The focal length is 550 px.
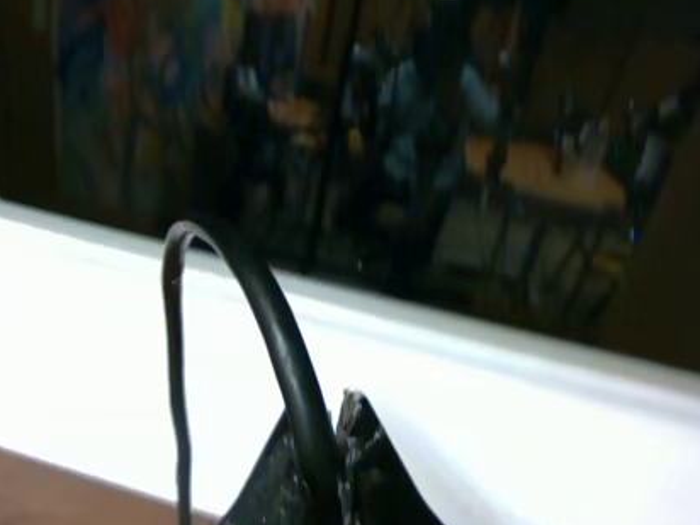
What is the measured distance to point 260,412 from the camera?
26.92 inches

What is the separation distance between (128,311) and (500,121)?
48.9cm

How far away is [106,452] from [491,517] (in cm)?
52.4

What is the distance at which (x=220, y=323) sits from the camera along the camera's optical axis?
639 millimetres

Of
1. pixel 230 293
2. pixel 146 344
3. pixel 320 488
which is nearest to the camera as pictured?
pixel 320 488

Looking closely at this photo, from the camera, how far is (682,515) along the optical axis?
0.655m

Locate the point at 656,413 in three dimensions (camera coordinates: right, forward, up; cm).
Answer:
(32.3, 60.4, -16.0)

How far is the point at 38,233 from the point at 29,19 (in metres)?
0.251

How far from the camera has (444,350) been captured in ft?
2.005

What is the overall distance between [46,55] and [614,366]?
0.741 meters

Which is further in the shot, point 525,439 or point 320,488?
point 525,439

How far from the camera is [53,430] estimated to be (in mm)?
759

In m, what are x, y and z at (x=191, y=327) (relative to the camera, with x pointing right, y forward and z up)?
(-0.190, 0.648, -0.077)

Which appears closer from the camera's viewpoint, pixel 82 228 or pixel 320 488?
pixel 320 488

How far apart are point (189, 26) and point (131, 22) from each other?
2.80 inches

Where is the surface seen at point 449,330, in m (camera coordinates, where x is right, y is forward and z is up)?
(0.108, 0.615, -0.074)

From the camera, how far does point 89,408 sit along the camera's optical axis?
28.75 inches

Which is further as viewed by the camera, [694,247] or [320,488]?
[694,247]

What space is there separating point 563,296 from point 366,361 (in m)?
0.262

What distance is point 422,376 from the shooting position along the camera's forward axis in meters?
0.627

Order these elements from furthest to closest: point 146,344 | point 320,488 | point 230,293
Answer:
point 146,344 → point 230,293 → point 320,488

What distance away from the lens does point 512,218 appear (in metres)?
0.667

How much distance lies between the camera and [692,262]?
2.175 feet
